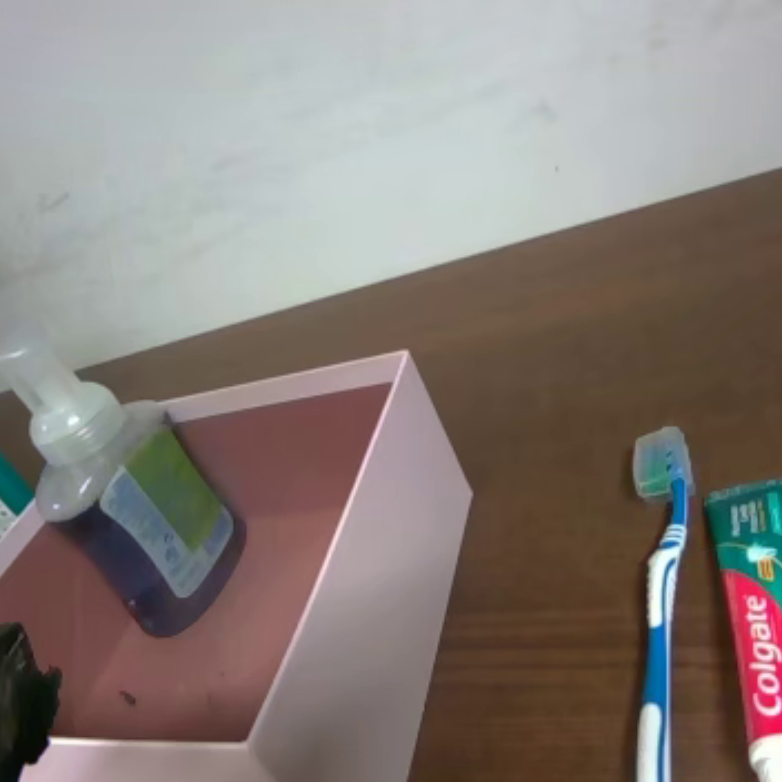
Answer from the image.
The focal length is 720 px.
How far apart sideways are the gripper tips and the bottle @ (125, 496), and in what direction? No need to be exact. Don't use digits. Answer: Left: twelve centimetres.
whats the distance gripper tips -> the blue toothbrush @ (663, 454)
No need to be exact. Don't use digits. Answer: Twenty-seven centimetres.
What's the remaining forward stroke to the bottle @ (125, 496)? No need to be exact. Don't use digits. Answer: Twenty-two centimetres.
